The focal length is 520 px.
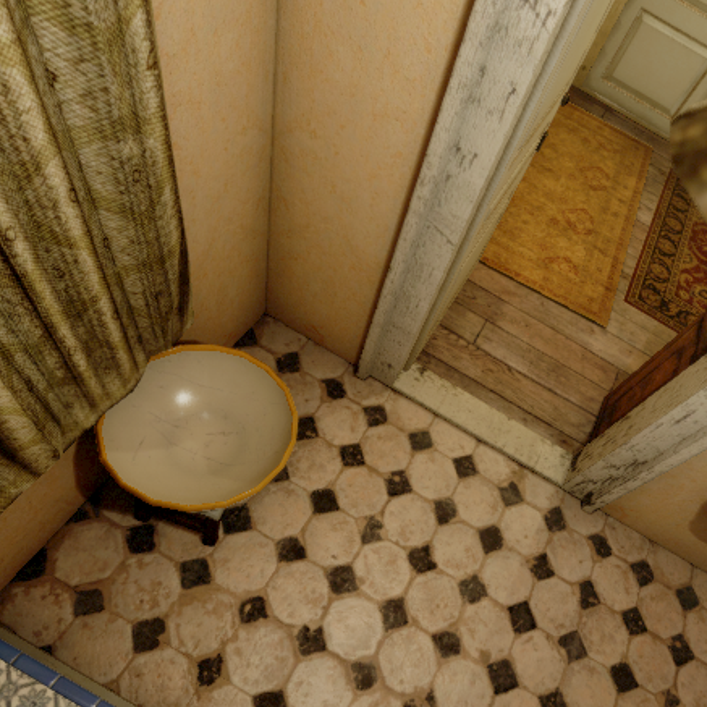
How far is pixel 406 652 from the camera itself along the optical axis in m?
2.13

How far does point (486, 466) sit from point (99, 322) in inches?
76.6

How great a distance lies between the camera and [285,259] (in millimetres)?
2644

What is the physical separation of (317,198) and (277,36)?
1.84 feet

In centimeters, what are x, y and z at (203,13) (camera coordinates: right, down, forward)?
(-39, -89, 156)

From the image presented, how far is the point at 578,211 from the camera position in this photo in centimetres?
416

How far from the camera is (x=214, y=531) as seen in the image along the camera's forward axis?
219 centimetres

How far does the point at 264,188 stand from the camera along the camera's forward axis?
2.34 meters

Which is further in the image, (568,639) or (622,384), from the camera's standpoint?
(622,384)

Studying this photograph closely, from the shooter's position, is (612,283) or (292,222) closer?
(292,222)

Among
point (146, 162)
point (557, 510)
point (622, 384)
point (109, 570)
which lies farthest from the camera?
point (622, 384)

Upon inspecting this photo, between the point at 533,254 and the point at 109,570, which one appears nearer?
the point at 109,570

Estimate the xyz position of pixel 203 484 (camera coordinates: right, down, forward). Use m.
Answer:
(-0.57, 0.51, 2.03)

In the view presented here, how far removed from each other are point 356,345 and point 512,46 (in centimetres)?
160

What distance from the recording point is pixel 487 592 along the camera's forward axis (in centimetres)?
233

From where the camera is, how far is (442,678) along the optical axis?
2085 mm

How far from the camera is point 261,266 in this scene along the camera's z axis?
2699 millimetres

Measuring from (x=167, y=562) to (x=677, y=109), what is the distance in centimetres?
583

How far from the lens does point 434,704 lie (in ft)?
6.64

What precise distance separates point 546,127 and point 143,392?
2256 millimetres

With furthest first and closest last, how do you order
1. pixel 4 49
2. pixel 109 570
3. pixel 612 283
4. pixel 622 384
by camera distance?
pixel 612 283, pixel 622 384, pixel 109 570, pixel 4 49

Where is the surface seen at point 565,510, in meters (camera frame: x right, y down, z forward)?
(1.16, 0.86, 2.64)

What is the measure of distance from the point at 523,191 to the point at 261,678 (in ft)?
12.4
